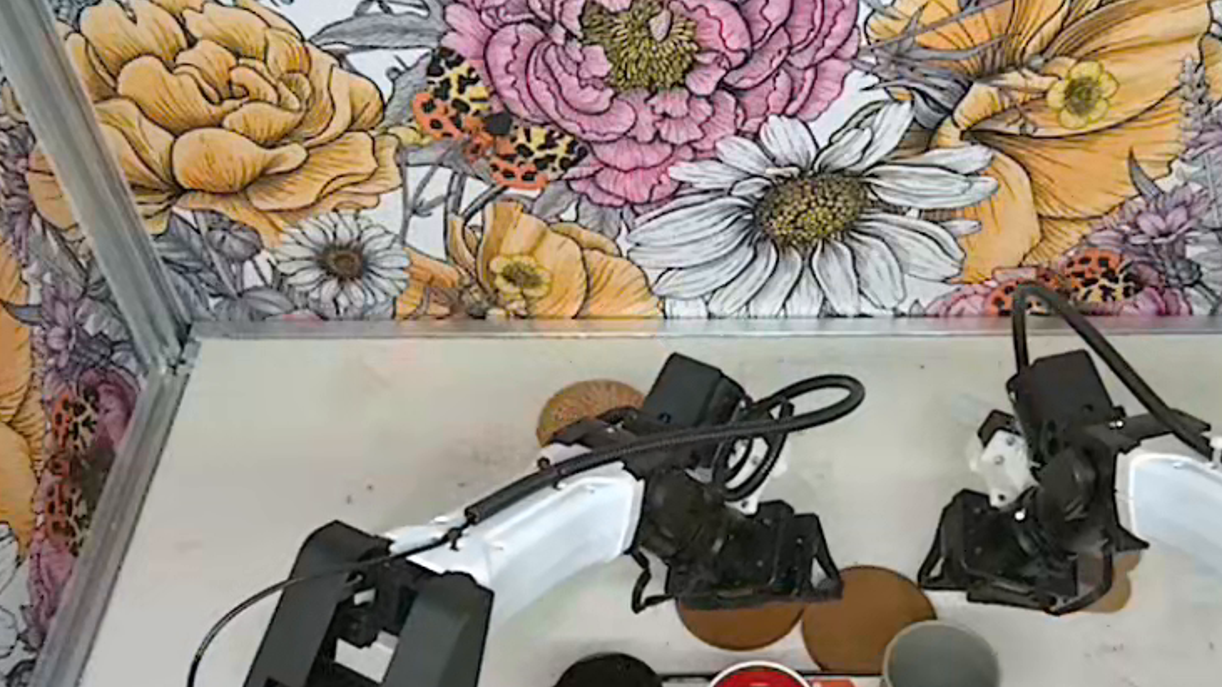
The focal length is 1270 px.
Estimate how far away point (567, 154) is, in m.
1.137
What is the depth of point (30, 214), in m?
1.057
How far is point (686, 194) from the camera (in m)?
1.168
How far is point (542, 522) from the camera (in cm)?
66.8
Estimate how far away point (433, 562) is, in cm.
59.2
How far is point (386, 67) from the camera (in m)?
1.073
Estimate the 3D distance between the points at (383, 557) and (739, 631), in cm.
48.5
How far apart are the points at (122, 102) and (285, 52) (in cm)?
15.9
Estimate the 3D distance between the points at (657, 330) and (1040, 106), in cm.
43.4
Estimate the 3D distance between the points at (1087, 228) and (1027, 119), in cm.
14.8
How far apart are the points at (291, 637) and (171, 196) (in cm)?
74.7
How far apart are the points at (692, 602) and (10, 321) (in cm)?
59.7
